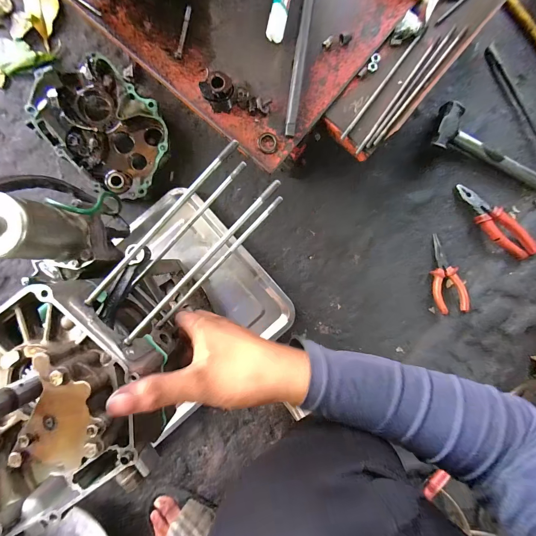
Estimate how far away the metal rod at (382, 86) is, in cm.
36.1
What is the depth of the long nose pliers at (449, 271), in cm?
52.3
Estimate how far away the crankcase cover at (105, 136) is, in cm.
47.4
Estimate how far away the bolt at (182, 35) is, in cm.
34.4
